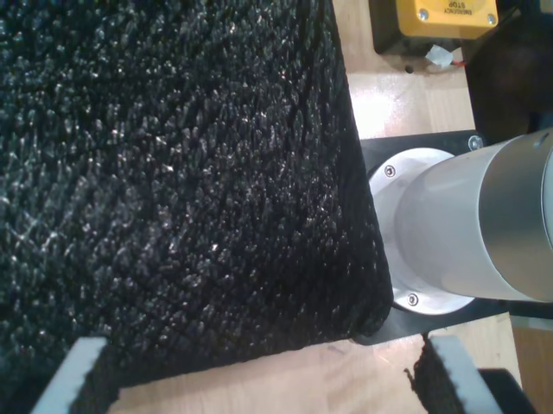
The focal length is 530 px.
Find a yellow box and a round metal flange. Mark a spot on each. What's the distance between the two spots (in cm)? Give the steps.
Yellow box: pixel (467, 19), depth ≈ 37.2 cm
Round metal flange: pixel (417, 297), depth ≈ 38.0 cm
Offset in the image plane ≈ 19.9 cm
Depth offset = 38.0 − 37.2 = 0.8 cm
Straight-line distance = √(offset in the image plane² + depth offset²) = √(19.9² + 0.8²) = 19.9 cm
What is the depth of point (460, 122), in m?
0.430
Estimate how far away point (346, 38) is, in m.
0.402
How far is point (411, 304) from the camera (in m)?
0.378
